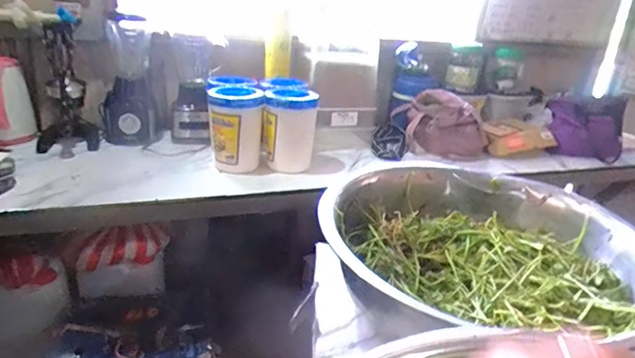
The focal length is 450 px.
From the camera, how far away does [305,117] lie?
4.760 feet

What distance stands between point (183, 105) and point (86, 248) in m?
0.598

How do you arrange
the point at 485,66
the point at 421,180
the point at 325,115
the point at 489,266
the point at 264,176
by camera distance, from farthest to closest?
the point at 485,66
the point at 325,115
the point at 264,176
the point at 421,180
the point at 489,266

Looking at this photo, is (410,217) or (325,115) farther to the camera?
(325,115)

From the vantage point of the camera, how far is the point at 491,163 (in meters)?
1.733

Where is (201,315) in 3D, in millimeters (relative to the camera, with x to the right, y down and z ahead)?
(-368, 430, 1435)

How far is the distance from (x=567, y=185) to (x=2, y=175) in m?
2.570

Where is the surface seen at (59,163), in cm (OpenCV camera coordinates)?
(-82.2, -4.9, 144.5)

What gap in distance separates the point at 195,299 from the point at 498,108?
159.0 centimetres

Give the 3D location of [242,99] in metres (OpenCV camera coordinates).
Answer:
(-0.227, -0.240, 1.373)

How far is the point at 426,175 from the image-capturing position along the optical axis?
1.031 m

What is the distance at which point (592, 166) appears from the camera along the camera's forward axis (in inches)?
68.66

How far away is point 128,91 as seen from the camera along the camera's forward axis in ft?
5.161

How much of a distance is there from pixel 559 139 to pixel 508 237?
47.82 inches

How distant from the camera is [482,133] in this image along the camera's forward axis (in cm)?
173.6

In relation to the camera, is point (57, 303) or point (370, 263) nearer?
point (370, 263)

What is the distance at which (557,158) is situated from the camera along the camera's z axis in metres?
1.803

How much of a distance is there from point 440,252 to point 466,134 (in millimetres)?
977

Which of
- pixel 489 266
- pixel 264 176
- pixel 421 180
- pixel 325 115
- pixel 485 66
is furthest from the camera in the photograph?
pixel 485 66

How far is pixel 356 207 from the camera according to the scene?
0.897m

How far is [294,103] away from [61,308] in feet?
3.463

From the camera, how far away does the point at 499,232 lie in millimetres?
870

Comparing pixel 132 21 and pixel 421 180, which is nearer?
pixel 421 180
